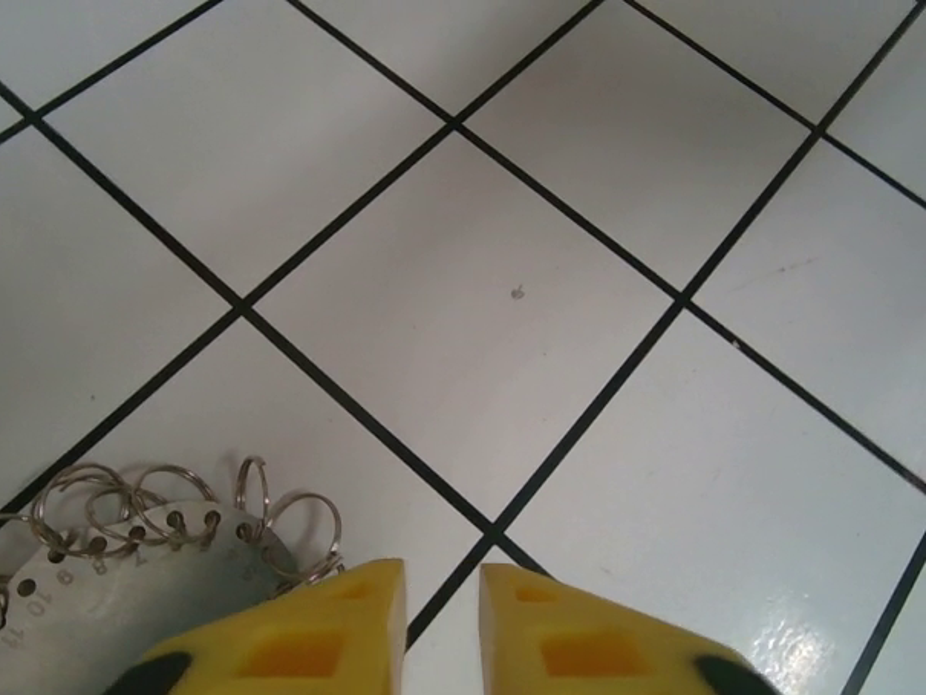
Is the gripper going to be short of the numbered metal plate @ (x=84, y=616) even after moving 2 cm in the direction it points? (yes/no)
yes
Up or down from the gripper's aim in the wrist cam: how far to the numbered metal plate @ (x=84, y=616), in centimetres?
down 5
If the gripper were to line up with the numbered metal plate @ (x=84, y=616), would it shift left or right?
left
